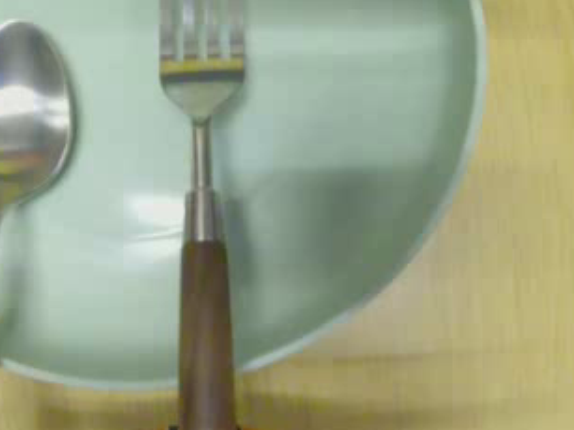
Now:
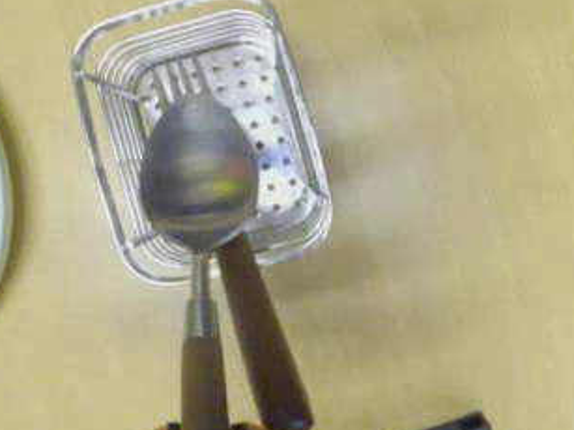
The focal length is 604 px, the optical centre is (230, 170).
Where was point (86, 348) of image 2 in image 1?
[463, 390]
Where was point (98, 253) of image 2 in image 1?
[536, 235]
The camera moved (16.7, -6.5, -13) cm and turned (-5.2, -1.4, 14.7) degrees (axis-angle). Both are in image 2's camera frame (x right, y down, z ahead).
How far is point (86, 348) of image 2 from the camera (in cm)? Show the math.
Same point in image 1: (463, 390)
Lens distortion: too large to triangulate
Depth by eye: about 29.7 cm
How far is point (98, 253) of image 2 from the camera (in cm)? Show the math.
Same point in image 1: (536, 235)
Lens distortion: too large to triangulate
Depth by eye: about 29.7 cm
